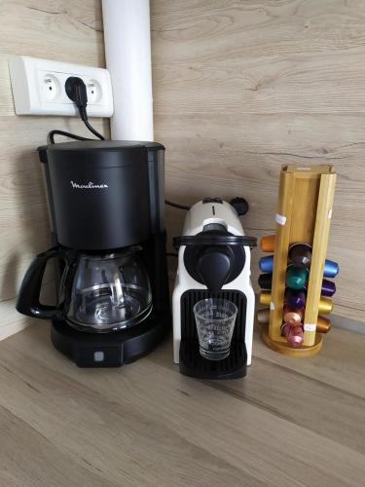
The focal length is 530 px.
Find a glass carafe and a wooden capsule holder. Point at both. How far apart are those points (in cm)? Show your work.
Glass carafe: at (109, 292), depth ≈ 84.4 cm
Wooden capsule holder: at (295, 229), depth ≈ 77.4 cm
Gap across the image ≈ 29.9 cm
Depth gap = 84.4 − 77.4 = 7.0 cm
Straight-line distance = √(gap across the image² + depth gap²) = √(29.9² + 7.0²) = 30.7 cm
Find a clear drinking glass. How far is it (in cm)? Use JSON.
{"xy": [215, 326], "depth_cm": 77.7}
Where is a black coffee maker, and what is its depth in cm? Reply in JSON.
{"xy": [104, 251], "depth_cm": 79.2}
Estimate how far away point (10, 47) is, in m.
0.801
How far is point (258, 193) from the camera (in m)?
0.908
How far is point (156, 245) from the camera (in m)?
0.825
